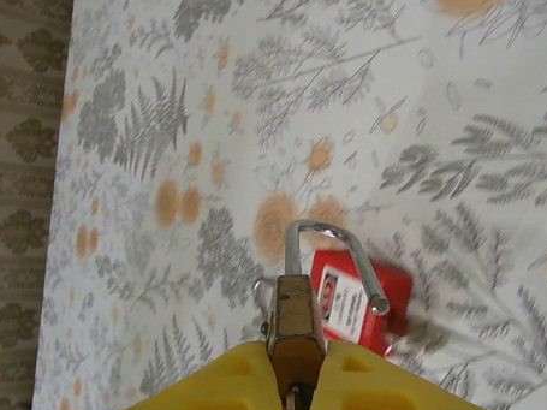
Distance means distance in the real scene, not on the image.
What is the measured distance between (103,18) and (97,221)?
0.251 meters

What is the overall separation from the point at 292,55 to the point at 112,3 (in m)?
0.366

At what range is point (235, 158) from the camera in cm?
32.5

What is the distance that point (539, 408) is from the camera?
0.541ft

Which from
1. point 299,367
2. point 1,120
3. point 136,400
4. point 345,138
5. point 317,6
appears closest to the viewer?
point 299,367

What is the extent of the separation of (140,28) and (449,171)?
0.389 m

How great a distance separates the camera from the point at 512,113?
179 millimetres

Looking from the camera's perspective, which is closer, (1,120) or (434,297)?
(434,297)

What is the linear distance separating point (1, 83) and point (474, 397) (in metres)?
0.756

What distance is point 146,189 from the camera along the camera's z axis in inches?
17.11

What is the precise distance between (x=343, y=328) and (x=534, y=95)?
12.5 centimetres

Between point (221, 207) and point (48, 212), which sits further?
point (48, 212)

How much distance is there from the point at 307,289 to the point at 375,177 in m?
0.139

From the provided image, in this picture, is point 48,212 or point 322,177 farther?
point 48,212

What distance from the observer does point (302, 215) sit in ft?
0.882

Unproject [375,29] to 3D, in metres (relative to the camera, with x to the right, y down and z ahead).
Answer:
(0.052, -0.090, 0.236)

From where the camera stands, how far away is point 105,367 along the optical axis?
0.477 metres

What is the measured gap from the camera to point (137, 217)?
444 mm

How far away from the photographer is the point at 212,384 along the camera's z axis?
7.6 centimetres

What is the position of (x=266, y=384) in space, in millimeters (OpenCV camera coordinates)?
(-1, 28, 75)

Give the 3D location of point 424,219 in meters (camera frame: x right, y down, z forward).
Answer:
(0.067, 0.006, 0.206)

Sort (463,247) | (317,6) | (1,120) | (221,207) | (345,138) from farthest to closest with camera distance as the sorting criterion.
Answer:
(1,120)
(221,207)
(317,6)
(345,138)
(463,247)

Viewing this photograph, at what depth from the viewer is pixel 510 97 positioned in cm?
18.0
